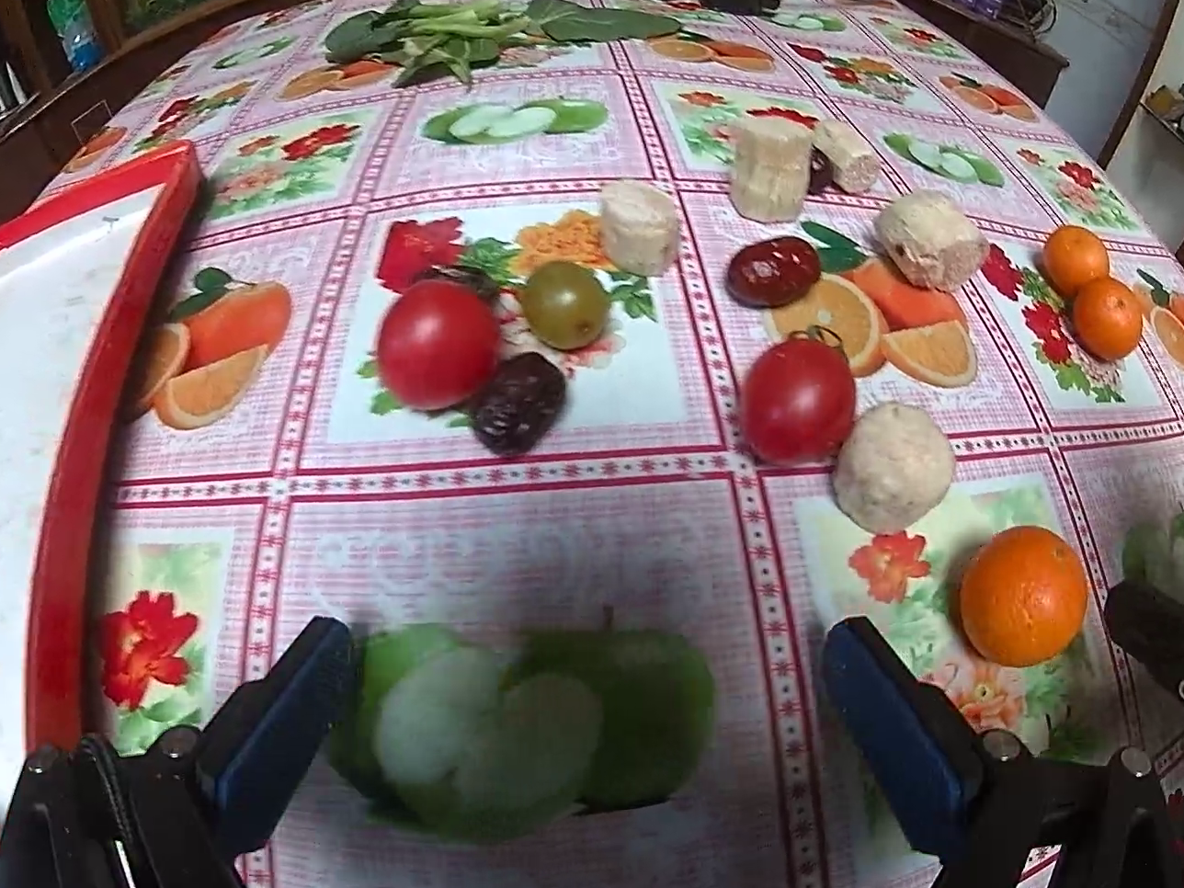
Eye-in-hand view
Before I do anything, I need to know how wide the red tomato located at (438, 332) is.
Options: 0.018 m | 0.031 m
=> 0.031 m
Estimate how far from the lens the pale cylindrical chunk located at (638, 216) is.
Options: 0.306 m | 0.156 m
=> 0.156 m
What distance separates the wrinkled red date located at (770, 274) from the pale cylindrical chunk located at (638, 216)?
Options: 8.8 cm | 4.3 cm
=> 4.3 cm
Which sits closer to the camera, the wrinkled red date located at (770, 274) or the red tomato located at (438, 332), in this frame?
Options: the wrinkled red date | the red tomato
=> the red tomato
